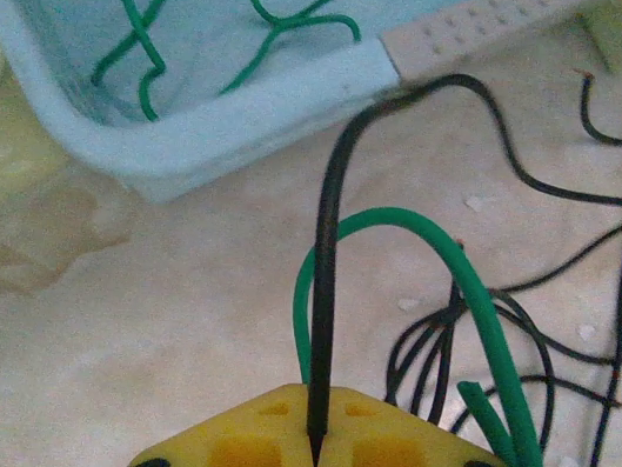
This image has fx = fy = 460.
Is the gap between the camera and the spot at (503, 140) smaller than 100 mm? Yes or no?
No.

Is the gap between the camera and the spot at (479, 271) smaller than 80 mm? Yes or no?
No.

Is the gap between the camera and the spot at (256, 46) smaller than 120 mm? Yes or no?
No.

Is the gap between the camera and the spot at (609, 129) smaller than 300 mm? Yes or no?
Yes.

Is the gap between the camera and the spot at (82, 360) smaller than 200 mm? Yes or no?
Yes.

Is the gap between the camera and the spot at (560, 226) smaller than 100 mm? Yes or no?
No.

